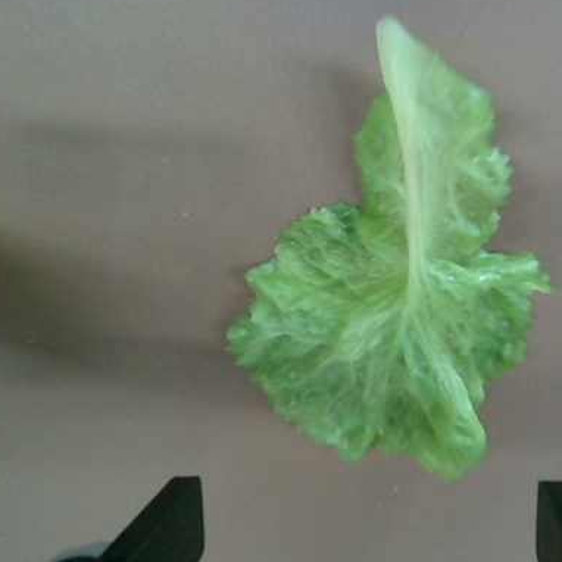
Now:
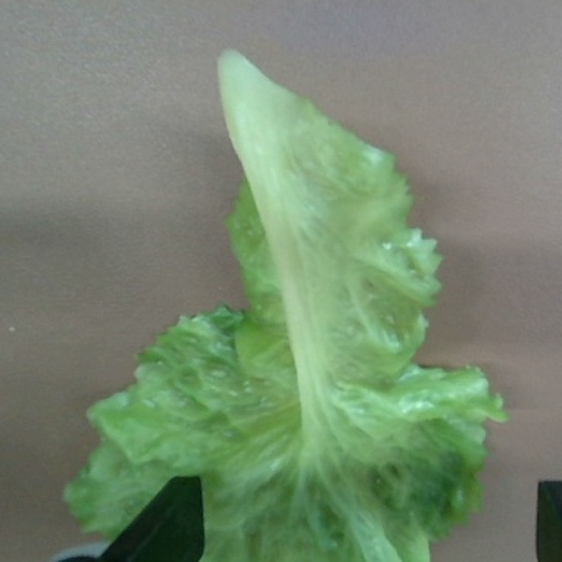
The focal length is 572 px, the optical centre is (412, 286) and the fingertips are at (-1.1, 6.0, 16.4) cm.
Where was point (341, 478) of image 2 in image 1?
[429, 328]
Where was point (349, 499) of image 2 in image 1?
[433, 344]
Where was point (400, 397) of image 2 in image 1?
[477, 270]
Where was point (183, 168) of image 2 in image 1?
[316, 94]
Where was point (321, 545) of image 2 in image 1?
[412, 375]
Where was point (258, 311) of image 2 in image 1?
[372, 205]
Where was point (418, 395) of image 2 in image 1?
[489, 269]
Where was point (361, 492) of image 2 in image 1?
[440, 340]
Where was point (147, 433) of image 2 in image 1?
[292, 291]
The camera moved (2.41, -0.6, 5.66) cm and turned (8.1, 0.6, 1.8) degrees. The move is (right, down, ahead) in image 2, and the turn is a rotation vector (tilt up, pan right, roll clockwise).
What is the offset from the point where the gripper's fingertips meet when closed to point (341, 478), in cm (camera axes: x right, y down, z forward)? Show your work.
Match in image 1: (429, 328)
Lens distortion: small
With the camera's turn undone = (429, 328) rotated by (-8.1, -0.6, -1.8) degrees = (426, 410)
Disparity in x = 426 - 341 = 85 px
Pixels from centre = 426 - 412 = 14 px
Depth = (focal length * move right - pixels from centre * move ahead) / disparity = (572 * 2.41 - 14 * 5.66) / 85 = (1378.52 - 79.24) / 85 = 1299.28 / 85 = 15.3 cm
Right of the camera = (x - centre x) * depth / focal length = (341 - 412) * 15.3 / 572 = -1.9 cm
Down from the camera = (y - centre y) * depth / focal length = (478 - 286) * 15.3 / 572 = 5.1 cm
From the fingertips = (right, down, depth) - fingertips = (-1.9, 5.1, 15.3) - (-1.1, 6.0, 16.4) = (-0.8, -0.9, -1.1) cm
If I closed now, would that point be between the fingertips? yes
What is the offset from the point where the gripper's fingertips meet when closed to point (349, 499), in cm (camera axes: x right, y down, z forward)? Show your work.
Match in image 1: (433, 344)
Lens distortion: small
With the camera's turn undone = (433, 344) rotated by (-8.1, -0.6, -1.8) degrees = (431, 427)
Disparity in x = 431 - 349 = 82 px
Pixels from centre = 431 - 412 = 19 px
Depth = (focal length * move right - pixels from centre * move ahead) / disparity = (572 * 2.41 - 19 * 5.66) / 82 = (1378.52 - 107.54) / 82 = 1270.98 / 82 = 15.5 cm
Right of the camera = (x - centre x) * depth / focal length = (349 - 412) * 15.5 / 572 = -1.7 cm
Down from the camera = (y - centre y) * depth / focal length = (499 - 286) * 15.5 / 572 = 5.8 cm
From the fingertips = (right, down, depth) - fingertips = (-1.7, 5.8, 15.5) - (-1.1, 6.0, 16.4) = (-0.6, -0.2, -0.9) cm
If I closed now, would that point be between the fingertips? yes
